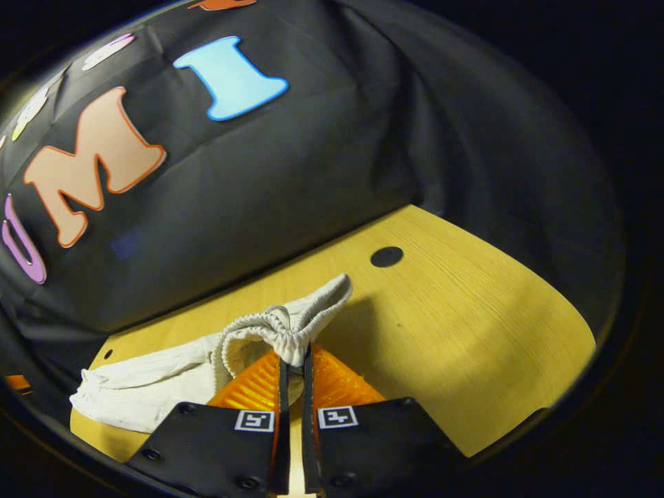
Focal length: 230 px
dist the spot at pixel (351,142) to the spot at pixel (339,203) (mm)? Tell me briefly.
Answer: roughly 145 millimetres
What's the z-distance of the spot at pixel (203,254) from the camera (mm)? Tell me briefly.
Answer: 407 millimetres, roughly.
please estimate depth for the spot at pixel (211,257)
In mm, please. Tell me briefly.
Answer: Close to 417 millimetres.
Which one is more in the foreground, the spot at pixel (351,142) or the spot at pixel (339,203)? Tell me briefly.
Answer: The spot at pixel (351,142), it seems.
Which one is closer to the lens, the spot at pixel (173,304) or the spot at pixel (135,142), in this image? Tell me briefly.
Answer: The nearer one is the spot at pixel (135,142).
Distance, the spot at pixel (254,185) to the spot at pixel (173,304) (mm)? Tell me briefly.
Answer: Roughly 387 millimetres.
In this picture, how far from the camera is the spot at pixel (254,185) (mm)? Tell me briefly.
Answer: Looks like 381 millimetres.
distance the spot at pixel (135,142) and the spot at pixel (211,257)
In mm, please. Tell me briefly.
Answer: Estimated: 337 millimetres.
